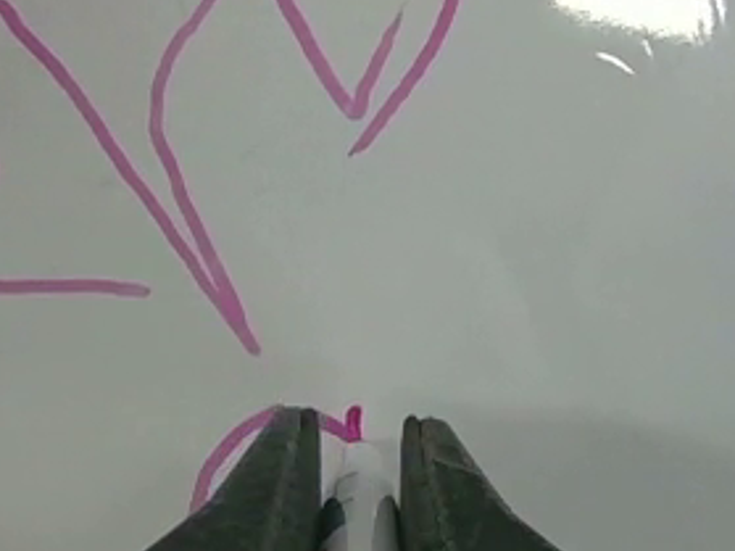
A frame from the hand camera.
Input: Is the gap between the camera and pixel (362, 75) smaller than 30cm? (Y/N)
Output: Y.
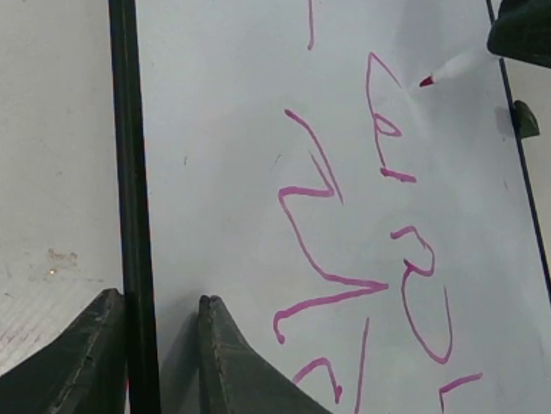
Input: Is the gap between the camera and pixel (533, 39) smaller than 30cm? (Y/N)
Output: Y.
